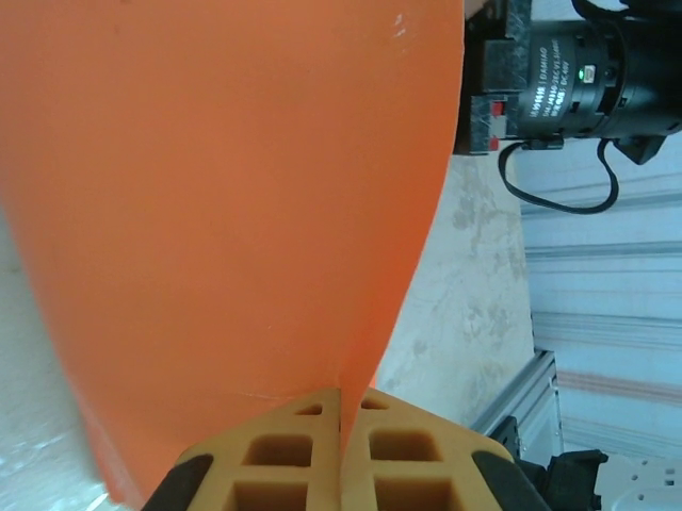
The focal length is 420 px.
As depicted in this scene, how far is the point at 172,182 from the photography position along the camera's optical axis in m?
0.201

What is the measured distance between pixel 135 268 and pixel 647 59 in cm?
25.9

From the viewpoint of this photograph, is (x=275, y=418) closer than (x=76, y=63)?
Yes

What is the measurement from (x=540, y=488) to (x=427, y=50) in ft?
1.498

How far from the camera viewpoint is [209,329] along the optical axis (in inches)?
8.35

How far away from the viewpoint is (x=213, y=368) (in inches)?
8.43

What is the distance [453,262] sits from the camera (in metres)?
0.472

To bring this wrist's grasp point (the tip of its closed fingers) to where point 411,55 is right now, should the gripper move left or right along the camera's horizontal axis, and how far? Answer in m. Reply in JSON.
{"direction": "right", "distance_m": 0.034}

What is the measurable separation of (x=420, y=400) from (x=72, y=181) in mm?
353

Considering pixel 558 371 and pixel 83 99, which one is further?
pixel 558 371

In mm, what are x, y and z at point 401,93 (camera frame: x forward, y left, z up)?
(196, -31, 76)

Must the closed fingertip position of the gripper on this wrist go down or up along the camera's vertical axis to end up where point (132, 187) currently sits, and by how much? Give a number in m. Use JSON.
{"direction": "up", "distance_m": 0.065}

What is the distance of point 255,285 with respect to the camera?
0.700 ft

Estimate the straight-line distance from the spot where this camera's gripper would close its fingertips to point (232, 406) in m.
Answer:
0.143

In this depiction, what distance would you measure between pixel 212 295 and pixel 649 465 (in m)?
0.424

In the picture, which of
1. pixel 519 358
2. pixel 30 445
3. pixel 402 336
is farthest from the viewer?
pixel 519 358

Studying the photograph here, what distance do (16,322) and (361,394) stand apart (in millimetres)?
176

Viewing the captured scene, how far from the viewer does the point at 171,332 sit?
0.681 feet

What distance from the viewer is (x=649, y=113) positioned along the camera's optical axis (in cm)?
20.0

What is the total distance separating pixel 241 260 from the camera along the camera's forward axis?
0.211 metres

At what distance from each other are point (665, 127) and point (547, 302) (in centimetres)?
56.8

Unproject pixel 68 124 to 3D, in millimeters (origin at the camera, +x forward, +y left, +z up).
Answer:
(186, 121, 58)

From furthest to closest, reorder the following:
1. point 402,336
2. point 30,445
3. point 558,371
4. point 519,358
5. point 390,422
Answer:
point 558,371 → point 519,358 → point 402,336 → point 30,445 → point 390,422

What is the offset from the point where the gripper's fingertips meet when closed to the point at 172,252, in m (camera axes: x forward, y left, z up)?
(0.110, 0.082, 0.034)

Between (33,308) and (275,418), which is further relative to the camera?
(33,308)

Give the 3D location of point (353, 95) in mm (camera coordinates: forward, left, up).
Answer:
(198, -8, 75)

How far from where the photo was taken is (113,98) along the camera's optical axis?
0.190m
